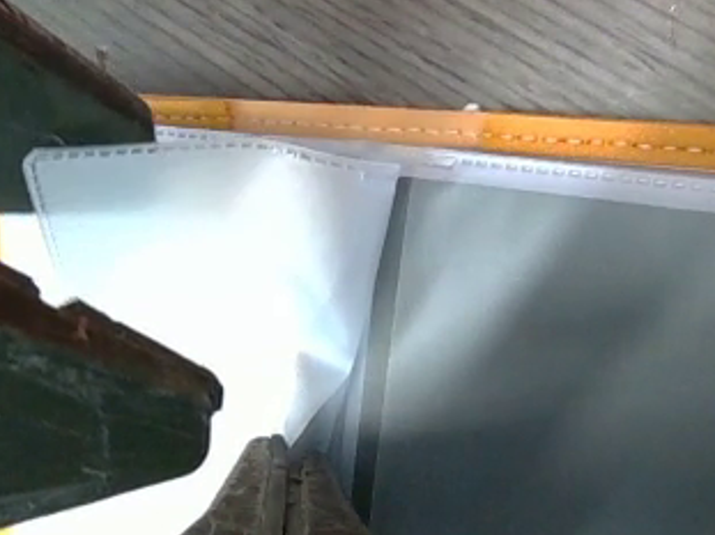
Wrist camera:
How far into the scene is the spot at (569, 3), counting from the camera?
a) 189 mm
b) 82 mm
c) 125 mm
d) 54 mm
c
How far into the scene is the spot at (316, 301), counting from the camera?
a) 138 mm
b) 598 mm
c) 287 mm
a
How far into the scene is the spot at (185, 393), counting from the camera?
a) 37 mm
b) 57 mm
c) 23 mm
d) 90 mm
d
How far into the scene is the spot at (90, 350), counting from the camera?
a) 82 mm
b) 157 mm
a
How far into the scene is the spot at (658, 164), counting from the camera?
a) 79 mm
b) 34 mm
c) 52 mm
d) 120 mm
d
How far into the scene is the spot at (414, 159), counting from the camera?
a) 135 mm
b) 208 mm
a
depth of the spot at (483, 53)
a) 130 mm
b) 248 mm
a
Determine the distance from the spot at (185, 393) to the spot at (316, 301).
a) 26 mm
b) 49 mm
b
